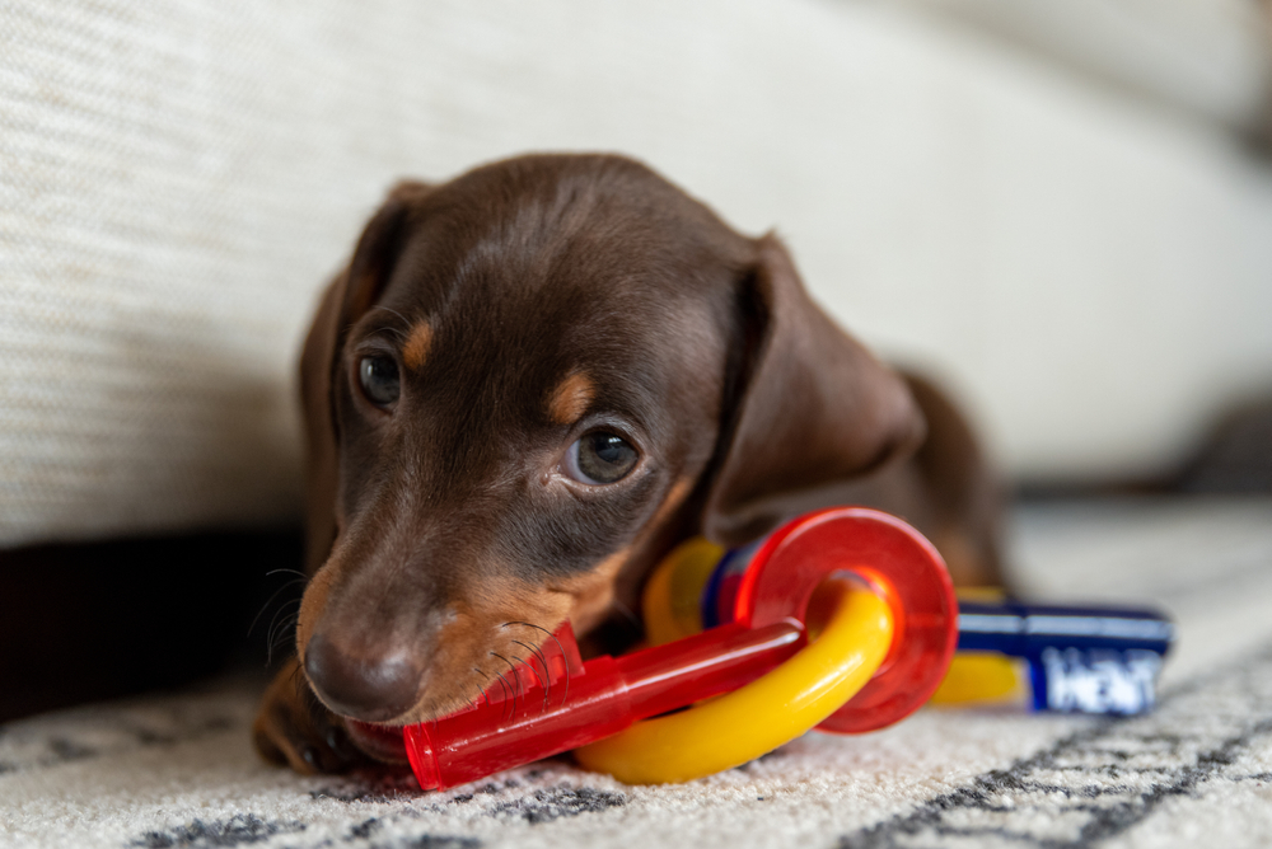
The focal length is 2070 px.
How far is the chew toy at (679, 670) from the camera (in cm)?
35.7
